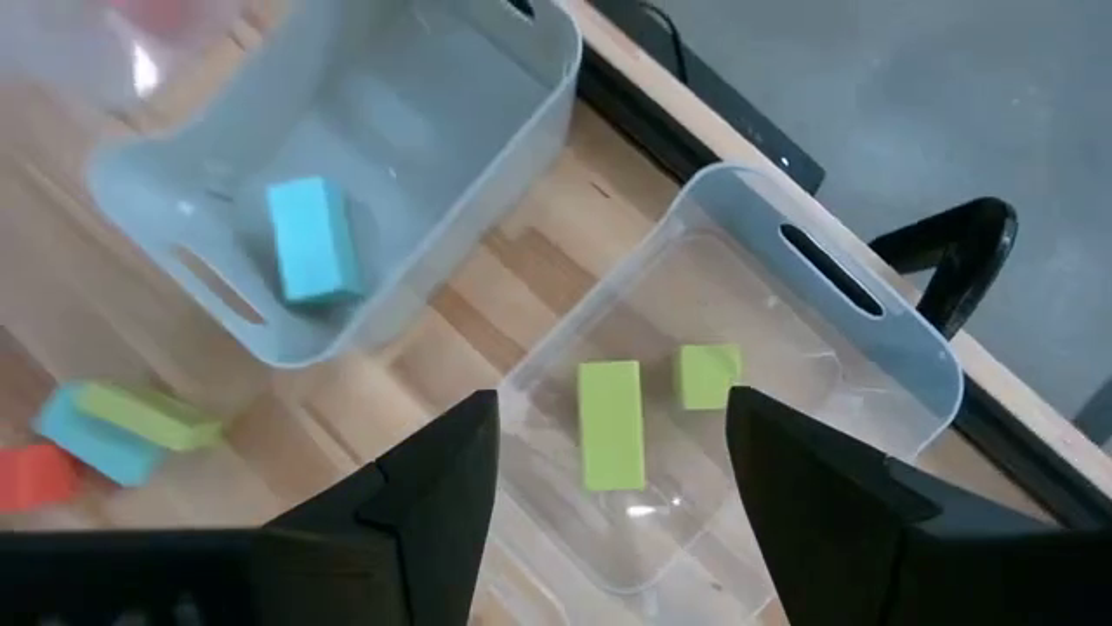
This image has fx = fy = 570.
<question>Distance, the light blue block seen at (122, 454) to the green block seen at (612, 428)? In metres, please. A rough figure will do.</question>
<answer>0.26</answer>
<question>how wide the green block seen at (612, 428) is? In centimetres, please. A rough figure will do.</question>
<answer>3</answer>
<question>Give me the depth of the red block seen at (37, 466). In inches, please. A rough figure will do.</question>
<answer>11</answer>
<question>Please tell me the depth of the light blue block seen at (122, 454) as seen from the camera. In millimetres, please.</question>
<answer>299</answer>
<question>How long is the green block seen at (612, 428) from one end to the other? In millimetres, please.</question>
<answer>60</answer>
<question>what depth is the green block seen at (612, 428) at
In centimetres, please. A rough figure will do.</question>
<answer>27</answer>
